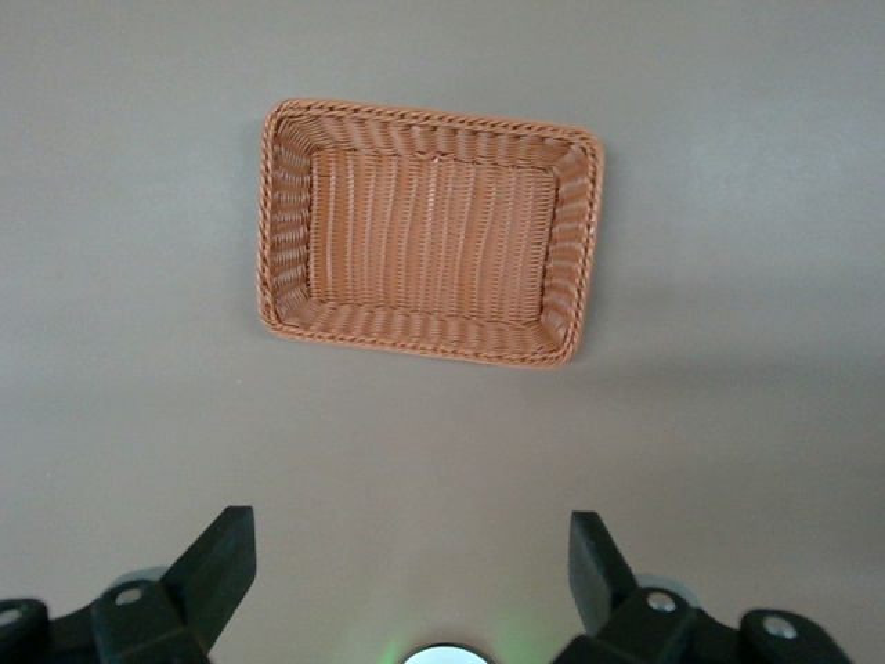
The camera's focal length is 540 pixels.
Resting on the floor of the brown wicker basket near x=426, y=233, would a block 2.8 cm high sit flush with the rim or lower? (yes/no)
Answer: Yes
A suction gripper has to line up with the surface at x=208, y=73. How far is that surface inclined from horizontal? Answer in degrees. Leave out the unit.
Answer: 0
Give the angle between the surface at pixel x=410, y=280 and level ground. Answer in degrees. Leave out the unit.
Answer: 1
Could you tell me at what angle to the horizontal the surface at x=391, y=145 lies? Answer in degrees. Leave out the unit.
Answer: 62
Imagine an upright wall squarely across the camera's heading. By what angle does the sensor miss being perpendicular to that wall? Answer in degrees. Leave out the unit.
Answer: 11
